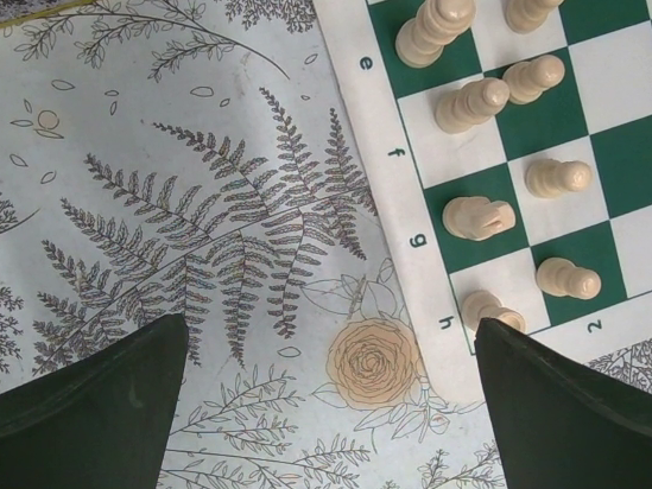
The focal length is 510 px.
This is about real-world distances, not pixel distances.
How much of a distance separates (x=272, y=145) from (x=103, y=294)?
89 mm

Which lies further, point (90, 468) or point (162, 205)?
point (162, 205)

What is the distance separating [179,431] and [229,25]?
0.16 meters

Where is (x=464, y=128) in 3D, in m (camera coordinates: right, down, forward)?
(0.054, -0.045, 0.197)

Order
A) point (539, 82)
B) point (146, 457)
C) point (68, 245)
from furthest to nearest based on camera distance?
1. point (68, 245)
2. point (539, 82)
3. point (146, 457)

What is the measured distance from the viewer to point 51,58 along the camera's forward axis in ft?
0.64

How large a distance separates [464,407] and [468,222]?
0.282 feet

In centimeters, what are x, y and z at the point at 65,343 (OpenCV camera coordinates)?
(-10.4, 4.0, 20.5)

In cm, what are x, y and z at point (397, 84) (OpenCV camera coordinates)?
(2.8, -6.3, 20.3)

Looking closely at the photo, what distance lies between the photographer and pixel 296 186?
0.20 meters

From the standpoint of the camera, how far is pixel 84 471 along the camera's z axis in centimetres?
8.8

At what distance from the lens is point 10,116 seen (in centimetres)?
19.5

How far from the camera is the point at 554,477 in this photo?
0.09 meters

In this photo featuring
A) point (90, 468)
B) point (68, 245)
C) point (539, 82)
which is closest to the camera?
point (90, 468)

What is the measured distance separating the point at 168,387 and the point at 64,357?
3.85 inches

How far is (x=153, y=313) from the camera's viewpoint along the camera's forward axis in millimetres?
206

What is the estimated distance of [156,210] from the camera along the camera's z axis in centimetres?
20.2

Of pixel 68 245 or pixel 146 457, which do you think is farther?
pixel 68 245

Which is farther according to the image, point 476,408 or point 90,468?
point 476,408

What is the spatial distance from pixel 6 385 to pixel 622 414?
219 millimetres

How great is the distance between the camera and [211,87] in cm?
19.9

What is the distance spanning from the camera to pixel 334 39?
199 millimetres

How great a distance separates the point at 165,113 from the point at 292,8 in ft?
0.21
